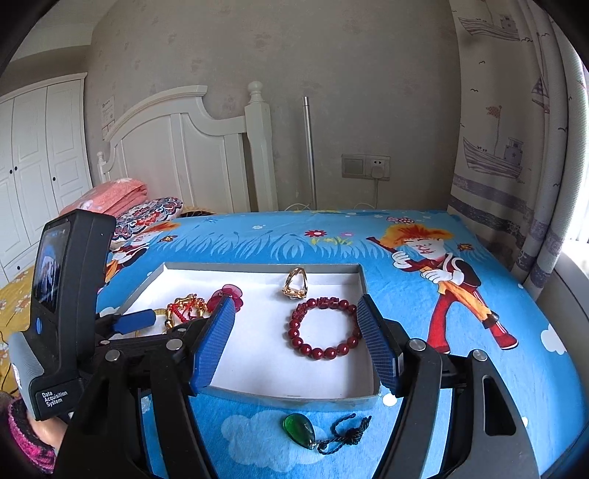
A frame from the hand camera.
Estimate the distance from the camera to the spot at (244, 359).
Answer:
I'd say 19.3 centimeters.
Length of the straight line joining the spot at (372, 423) and the spot at (273, 151)?
Answer:
87.5 centimeters
Camera-to-spot at (430, 333) range?
Answer:
Its depth is about 19.6 centimeters.
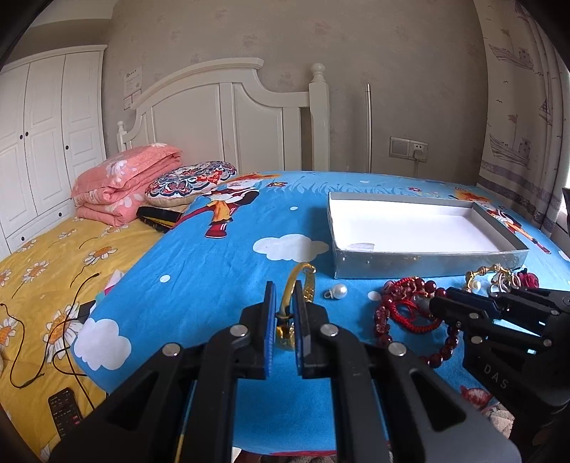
Estimate the distance from the camera to the spot at (138, 287).
Answer:
I'd say 19.6 centimeters.
Length of the straight line joining the spot at (193, 331) and the spot at (387, 213)?
Answer:
30.4 centimeters
Camera-to-spot at (338, 133) range?
Answer:
Its depth is about 85.0 centimeters.
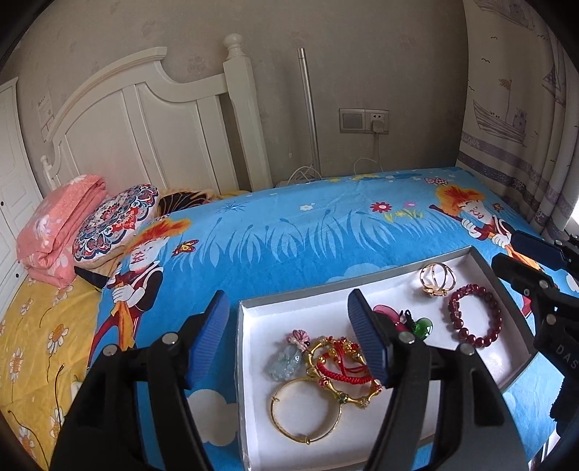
Estimate the distance from the camera to the spot at (328, 161).
Answer:
I'd say 75.1 centimeters.
Length of the straight line joining the spot at (295, 92) and the spot at (141, 281)?
Answer:
67.1 centimeters
Camera-to-spot at (326, 77) range?
Answer:
Its depth is about 56.5 centimeters.
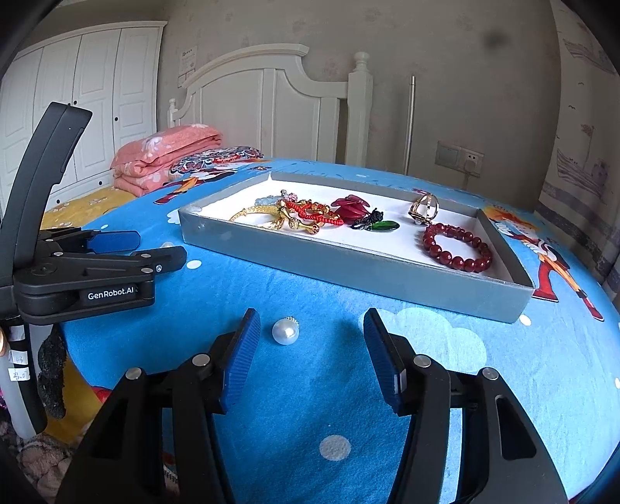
Estimate the distance from the camera to the spot at (352, 372).
Answer:
I'd say 10.5 centimeters.
Length of the straight line joining the spot at (139, 273) and the spot at (394, 180)?
Answer:
46.0 centimeters
Camera-to-spot at (321, 434) range?
Answer:
Its depth is about 7.7 centimeters.
